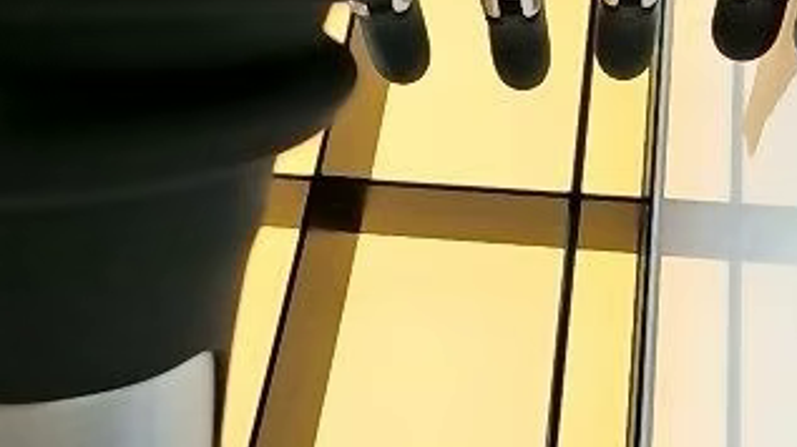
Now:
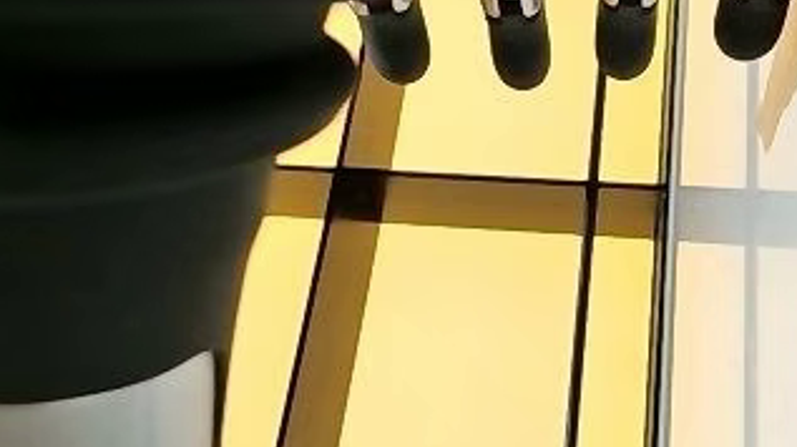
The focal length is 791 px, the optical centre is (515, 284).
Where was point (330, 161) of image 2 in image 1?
[308, 170]
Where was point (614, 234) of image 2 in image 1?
[597, 248]
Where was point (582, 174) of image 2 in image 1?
[565, 185]
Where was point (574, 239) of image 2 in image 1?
[556, 252]
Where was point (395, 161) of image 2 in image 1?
[376, 171]
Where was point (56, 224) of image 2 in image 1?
on the gripper
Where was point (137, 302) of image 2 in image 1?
on the gripper
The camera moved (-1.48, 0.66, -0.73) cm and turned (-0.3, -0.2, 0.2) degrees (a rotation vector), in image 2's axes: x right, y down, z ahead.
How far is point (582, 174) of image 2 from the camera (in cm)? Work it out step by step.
In image 1: (565, 185)
Lens distortion: small
With the camera's turn undone = (565, 185) rotated by (0.3, 0.2, -0.2) degrees = (567, 181)
Disparity in x = 567 - 582 = -15 px
Pixels from centre = 567 - 515 = 52 px
Depth = (focal length * move right - pixels from centre * move ahead) / disparity = (791 * (-1.48) - 52 * (-0.73)) / (-15) = (-1170.68 - (-37.96)) / (-15) = -1132.72 / (-15) = 75.5 cm
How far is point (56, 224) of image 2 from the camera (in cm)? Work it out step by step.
In image 1: it moves with the camera, so can't triangulate
Depth ~ 5.5 cm
